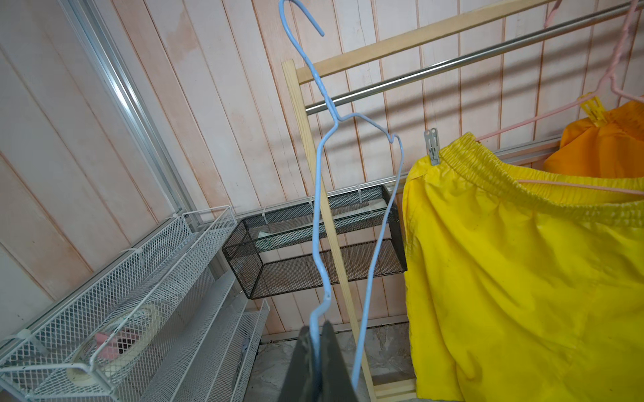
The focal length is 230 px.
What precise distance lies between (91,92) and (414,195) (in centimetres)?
59.9

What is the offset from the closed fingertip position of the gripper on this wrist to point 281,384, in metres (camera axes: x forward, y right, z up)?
(0.462, -0.087, -0.363)

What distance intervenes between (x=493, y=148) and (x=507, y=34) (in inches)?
7.30

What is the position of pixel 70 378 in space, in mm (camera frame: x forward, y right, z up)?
(226, -248, -163)

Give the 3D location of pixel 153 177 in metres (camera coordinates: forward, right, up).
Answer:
(0.486, -0.351, 0.057)

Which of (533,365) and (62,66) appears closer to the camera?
(533,365)

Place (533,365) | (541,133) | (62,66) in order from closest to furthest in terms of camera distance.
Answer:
(533,365) → (62,66) → (541,133)

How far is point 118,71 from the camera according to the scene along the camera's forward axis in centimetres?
41.1

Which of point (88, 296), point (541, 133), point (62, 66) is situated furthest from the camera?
point (541, 133)

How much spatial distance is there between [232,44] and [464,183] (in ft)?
1.47

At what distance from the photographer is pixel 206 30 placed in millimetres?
391

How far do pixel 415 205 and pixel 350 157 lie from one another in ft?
0.55

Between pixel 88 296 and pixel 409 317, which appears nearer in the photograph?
pixel 88 296

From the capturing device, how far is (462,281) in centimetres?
39.4

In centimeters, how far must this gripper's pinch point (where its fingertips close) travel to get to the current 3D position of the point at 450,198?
35.4

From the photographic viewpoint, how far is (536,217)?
0.30 meters

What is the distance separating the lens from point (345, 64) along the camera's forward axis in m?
0.22

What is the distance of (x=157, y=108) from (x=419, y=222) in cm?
53.6

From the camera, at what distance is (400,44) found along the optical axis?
0.687 ft

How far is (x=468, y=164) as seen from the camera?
327 millimetres

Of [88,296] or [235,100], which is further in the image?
[235,100]

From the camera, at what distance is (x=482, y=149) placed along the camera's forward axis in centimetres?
30.5

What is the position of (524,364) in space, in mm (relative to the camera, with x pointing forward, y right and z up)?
(344, 319, -228)

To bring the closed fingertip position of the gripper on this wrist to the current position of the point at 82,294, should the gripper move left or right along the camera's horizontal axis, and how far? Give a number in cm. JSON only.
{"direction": "left", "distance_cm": 31.8}

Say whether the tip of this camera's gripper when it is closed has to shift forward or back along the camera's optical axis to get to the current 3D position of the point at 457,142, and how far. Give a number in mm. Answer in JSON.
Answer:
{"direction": "forward", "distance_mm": 241}

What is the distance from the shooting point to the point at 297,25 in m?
0.39

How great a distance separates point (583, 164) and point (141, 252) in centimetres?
76.4
